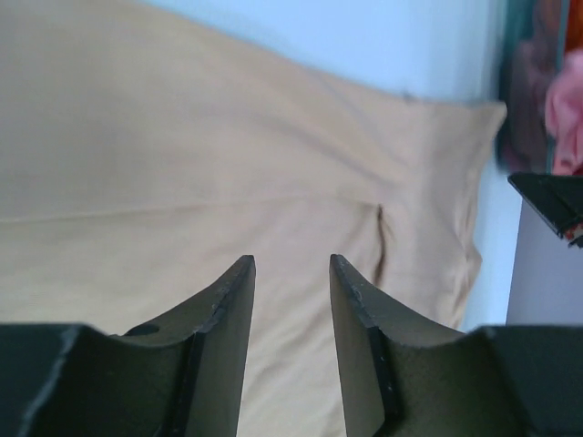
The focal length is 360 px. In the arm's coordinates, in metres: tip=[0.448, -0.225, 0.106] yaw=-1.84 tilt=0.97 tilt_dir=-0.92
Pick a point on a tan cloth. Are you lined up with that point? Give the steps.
Tan cloth: pixel (168, 149)
Going straight down, the gripper lands at: (190, 231)
Error right in the picture ≈ -0.012 m
Error up in the picture ≈ 0.050 m
Picture right, in the arm's axes = (cos(yaw), sin(yaw)) = (cos(-1.84), sin(-1.84)) = (-0.266, -0.964)
Picture up, in the arm's axes = (-sin(yaw), cos(yaw)) = (0.964, -0.266)
Move = error right × picture right + error up × picture up = -0.012 × (-0.266, -0.964) + 0.050 × (0.964, -0.266) = (0.051, -0.002) m
New position = tip + move = (0.448, -0.225) + (0.051, -0.002) = (0.499, -0.227) m
Length of the move = √(0.051² + (-0.002)²) = 0.051 m
Lined up (within 0.02 m)? 0.051 ≥ 0.02, so no
